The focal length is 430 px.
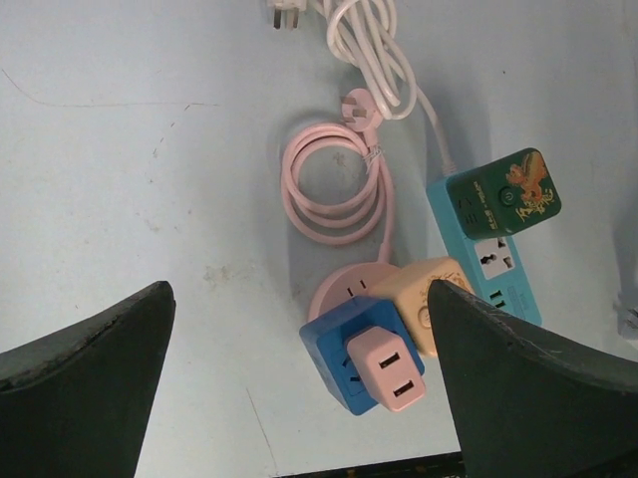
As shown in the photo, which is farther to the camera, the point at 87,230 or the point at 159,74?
the point at 159,74

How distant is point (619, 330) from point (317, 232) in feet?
1.107

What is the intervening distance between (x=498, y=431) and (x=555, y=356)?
2.5 cm

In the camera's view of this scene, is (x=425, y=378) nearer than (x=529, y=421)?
No

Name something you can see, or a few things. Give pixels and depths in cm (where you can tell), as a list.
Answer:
- white cable [372,49]
- pink two-slot adapter [386,366]: 23.8 cm
- blue cube adapter [334,344]: 27.8 cm
- pink cord [335,189]
- beige block [421,295]

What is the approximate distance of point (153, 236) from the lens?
33.8 centimetres

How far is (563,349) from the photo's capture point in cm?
8.8

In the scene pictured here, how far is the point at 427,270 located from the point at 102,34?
0.318 metres

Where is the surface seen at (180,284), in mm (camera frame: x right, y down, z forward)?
(-111, 36, 340)

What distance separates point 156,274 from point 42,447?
0.897ft

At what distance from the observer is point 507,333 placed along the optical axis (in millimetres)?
96

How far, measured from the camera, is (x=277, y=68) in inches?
14.90

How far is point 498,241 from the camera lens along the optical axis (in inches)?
15.19

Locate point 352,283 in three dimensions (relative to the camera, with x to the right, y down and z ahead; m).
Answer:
(0.027, 0.036, 0.347)

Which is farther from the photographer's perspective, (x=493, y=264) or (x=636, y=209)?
(x=636, y=209)

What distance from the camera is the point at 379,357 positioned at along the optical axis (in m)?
0.238

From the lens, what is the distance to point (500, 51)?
1.454 ft

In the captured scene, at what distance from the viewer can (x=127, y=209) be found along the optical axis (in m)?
0.335
